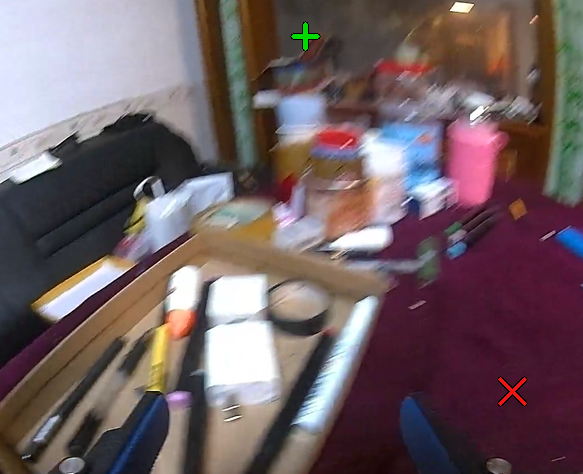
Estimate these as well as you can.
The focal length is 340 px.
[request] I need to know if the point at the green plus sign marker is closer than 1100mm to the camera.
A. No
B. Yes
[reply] A
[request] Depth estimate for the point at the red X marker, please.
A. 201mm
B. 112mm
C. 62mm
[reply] A
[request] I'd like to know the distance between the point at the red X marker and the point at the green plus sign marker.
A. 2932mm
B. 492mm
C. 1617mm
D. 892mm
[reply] C
